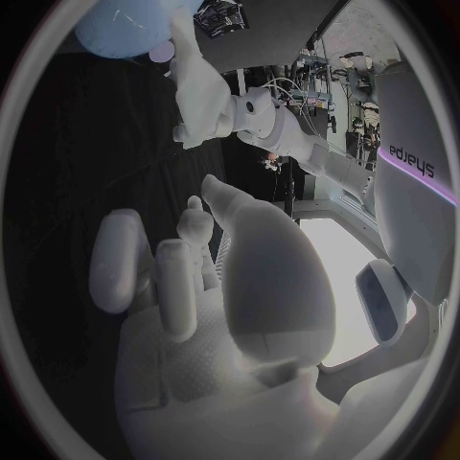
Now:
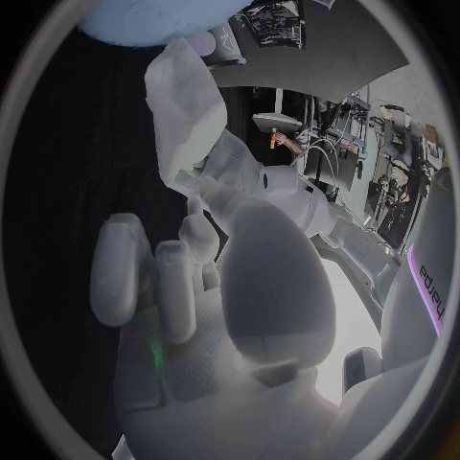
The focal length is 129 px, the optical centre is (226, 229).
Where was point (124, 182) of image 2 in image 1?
[114, 198]
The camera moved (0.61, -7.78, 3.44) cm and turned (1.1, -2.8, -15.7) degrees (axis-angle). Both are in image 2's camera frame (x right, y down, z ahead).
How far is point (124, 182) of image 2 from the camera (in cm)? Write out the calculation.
Match in image 1: (114, 198)
Lens distortion: too large to triangulate
Depth by eye ≈ 49.0 cm
